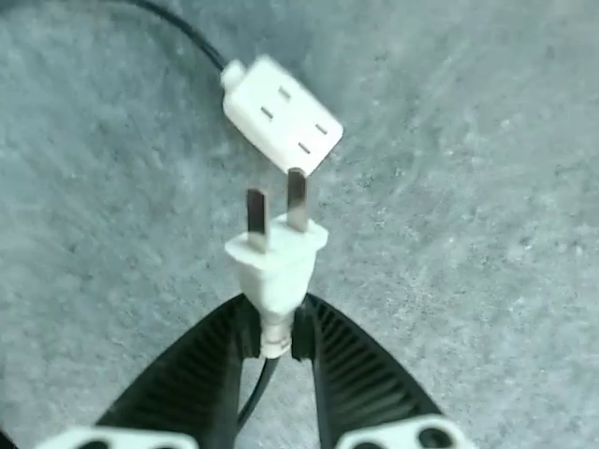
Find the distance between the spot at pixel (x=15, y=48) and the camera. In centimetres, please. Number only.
18.2
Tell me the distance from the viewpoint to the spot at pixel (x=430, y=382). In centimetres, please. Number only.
22.5
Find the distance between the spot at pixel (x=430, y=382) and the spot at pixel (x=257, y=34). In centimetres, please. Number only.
19.5
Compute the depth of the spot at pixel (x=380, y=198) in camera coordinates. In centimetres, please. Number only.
20.9
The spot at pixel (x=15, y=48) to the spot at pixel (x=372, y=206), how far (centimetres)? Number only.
17.5
